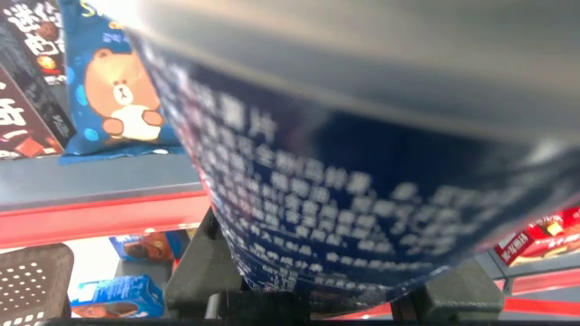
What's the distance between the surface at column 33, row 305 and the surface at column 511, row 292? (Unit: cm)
83.8
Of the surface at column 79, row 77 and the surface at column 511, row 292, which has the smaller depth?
surface at column 79, row 77
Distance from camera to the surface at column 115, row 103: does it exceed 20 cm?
Yes
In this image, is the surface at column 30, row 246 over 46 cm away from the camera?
No
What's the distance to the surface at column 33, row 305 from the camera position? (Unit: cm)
31.4
